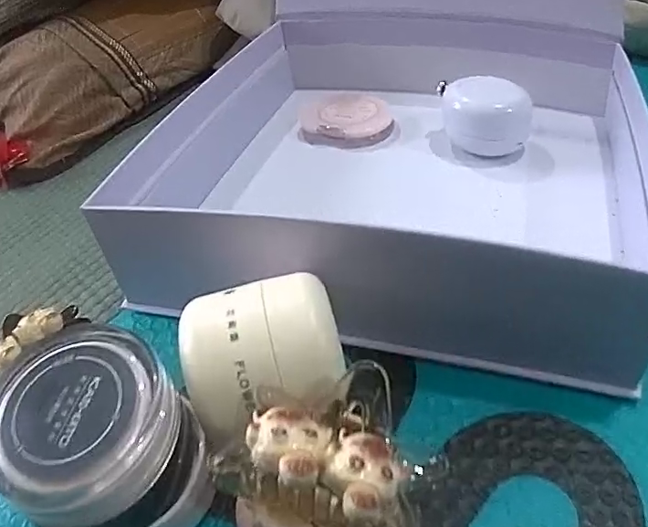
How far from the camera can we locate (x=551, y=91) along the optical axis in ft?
1.06

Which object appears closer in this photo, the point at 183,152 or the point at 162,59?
the point at 183,152

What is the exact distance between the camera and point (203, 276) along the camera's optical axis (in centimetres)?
21.1

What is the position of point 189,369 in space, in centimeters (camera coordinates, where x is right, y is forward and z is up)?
(-3.9, 15.7, -3.0)

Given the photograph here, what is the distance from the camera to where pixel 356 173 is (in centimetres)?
29.3

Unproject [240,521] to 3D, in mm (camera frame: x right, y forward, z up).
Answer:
(-24, 145, -72)

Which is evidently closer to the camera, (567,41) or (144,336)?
(144,336)

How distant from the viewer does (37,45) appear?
0.39m

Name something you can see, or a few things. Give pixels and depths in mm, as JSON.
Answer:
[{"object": "small white pot", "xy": [488, 120], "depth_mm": 269}, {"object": "pink compact", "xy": [347, 120], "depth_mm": 318}]

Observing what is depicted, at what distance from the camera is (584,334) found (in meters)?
0.17

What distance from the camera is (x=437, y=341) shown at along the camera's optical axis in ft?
0.65

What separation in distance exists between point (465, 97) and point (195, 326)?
19.1 cm

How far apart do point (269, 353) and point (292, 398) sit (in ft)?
0.05

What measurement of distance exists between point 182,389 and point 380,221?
119 millimetres

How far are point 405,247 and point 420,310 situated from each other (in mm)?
28

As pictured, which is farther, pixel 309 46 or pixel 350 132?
pixel 309 46

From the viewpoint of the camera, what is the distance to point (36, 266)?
0.971ft

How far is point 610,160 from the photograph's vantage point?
28.1cm
